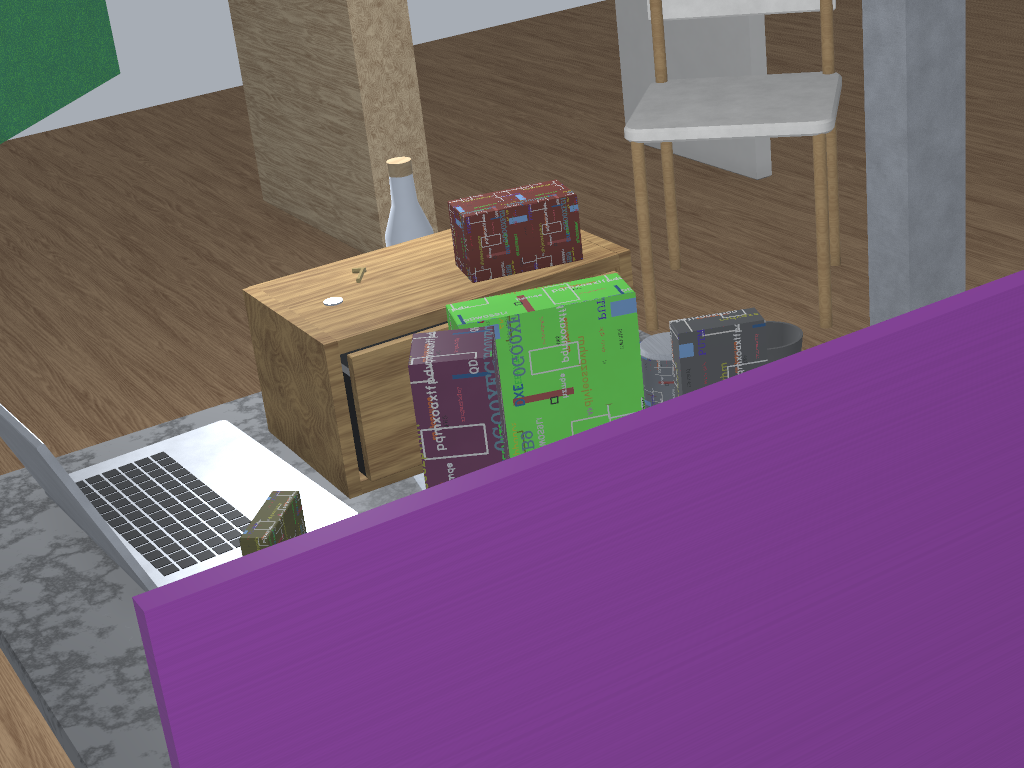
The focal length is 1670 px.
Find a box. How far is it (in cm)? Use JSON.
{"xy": [515, 230], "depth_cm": 175.6}
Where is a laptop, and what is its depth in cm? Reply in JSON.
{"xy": [172, 497], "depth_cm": 173.8}
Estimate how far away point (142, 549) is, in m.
1.64
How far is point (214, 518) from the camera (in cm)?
168.4
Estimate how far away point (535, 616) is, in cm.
105.8
